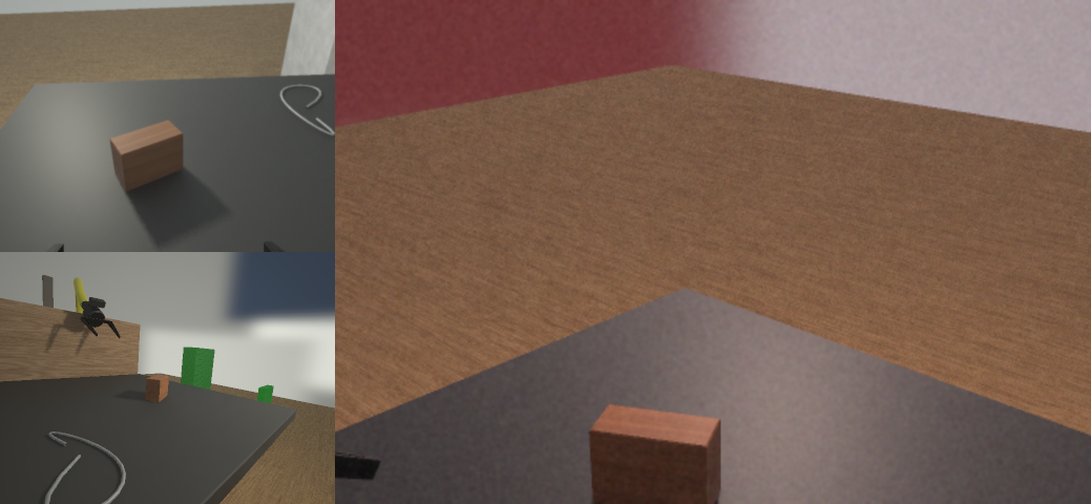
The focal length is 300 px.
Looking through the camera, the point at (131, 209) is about 42.1 cm away.
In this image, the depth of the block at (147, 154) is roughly 43.3 cm.
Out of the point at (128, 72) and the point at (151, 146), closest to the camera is the point at (151, 146).
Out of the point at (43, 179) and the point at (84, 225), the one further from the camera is the point at (43, 179).
